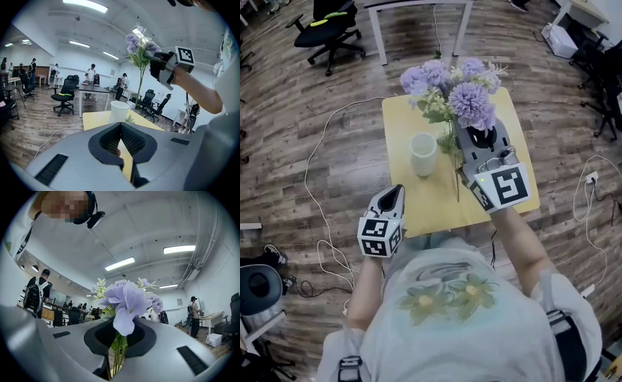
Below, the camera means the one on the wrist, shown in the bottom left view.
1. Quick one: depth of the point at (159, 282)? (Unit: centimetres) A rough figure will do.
403 cm
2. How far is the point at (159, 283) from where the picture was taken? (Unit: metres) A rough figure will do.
4.14 m
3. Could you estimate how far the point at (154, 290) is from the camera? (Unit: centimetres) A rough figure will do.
494 cm
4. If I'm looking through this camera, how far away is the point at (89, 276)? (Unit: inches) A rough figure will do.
119 in
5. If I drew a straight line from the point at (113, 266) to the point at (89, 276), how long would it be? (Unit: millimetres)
1694 mm
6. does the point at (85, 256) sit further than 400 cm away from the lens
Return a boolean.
False
